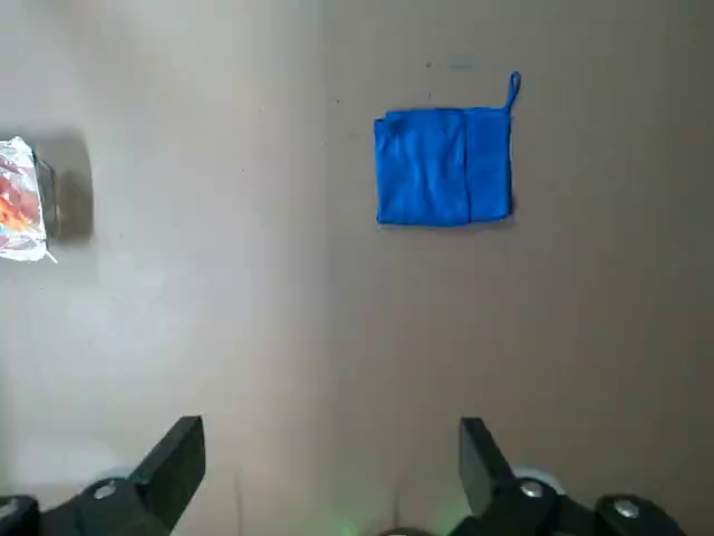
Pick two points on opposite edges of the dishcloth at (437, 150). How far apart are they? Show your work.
Real size ~ 17.6 cm
Edge pixels: (374, 153), (511, 148)
Apparent size = sqrt((511 - 374)**2 + (153 - 148)**2) = 137 px
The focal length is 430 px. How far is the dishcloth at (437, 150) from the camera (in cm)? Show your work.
Distance = focal length * real size / apparent size = 430 * 17.6 / 137 = 55.2 cm
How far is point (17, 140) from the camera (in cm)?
54.1
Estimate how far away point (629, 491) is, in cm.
62.2
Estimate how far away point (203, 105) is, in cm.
56.5
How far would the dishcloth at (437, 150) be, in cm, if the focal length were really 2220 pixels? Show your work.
Distance = focal length * real size / apparent size = 2220 * 17.6 / 137 = 285.2 cm
